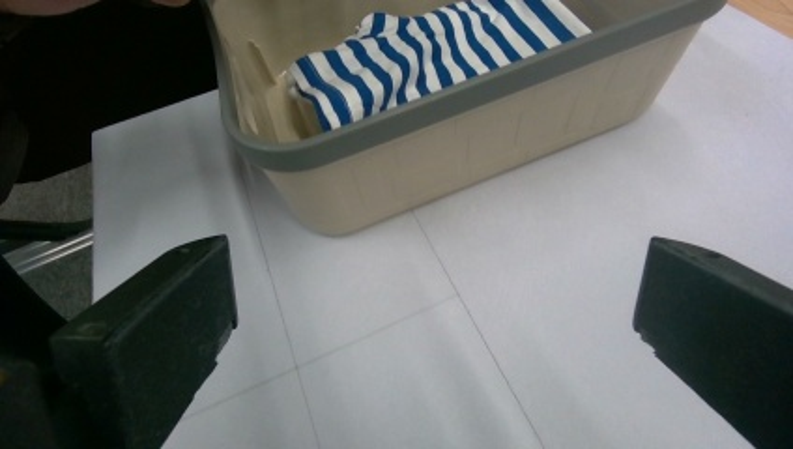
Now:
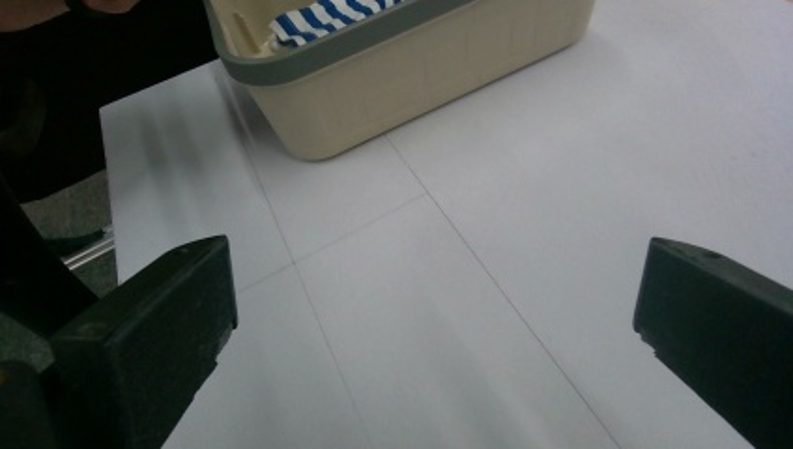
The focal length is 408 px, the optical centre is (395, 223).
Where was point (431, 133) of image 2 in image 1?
[465, 214]
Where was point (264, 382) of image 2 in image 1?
out of view
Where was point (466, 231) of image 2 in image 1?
[502, 351]
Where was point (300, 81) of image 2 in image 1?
[322, 168]
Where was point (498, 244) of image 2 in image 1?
[539, 375]
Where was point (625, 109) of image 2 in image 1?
[694, 211]
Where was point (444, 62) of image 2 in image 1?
[490, 142]
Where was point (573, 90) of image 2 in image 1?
[632, 178]
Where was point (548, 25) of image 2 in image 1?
[613, 102]
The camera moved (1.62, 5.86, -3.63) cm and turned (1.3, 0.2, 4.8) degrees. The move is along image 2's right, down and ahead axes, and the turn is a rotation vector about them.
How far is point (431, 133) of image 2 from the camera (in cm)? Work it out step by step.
Match in image 1: (465, 214)
Lens distortion: small
Corrected for the turn = (465, 214) rotated by (-1.3, -0.2, -4.8) degrees = (463, 217)
Shift in y = 217 - 133 = 84 px
Pixels from centre = 217 - 223 = -6 px
Depth = (focal length * move down - pixels from centre * move ahead) / shift = (408 * 5.86 - (-6) * (-3.63)) / 84 = (2390.88 - 21.78) / 84 = 2369.1 / 84 = 28.2 cm
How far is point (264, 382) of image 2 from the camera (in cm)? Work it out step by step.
Match in image 1: out of view, so can't triangulate
Depth by eye ~ 20.7 cm
